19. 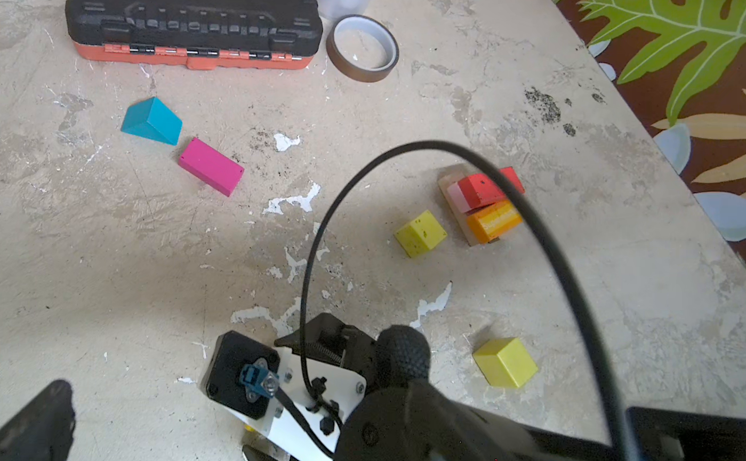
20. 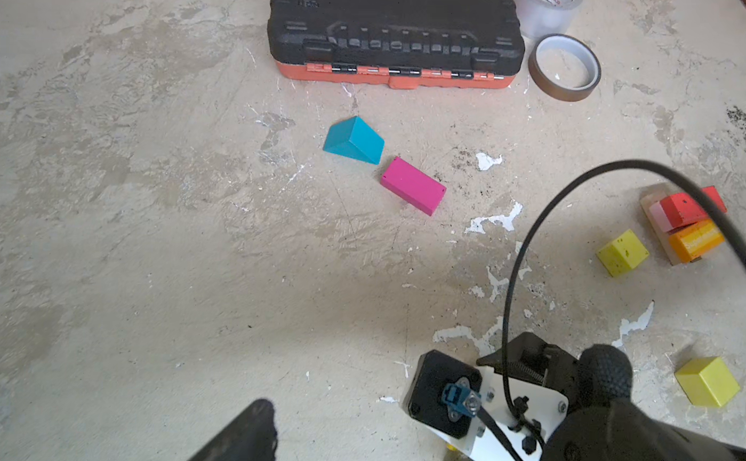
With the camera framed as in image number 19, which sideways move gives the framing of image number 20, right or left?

left

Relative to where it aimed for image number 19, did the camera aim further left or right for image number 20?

left

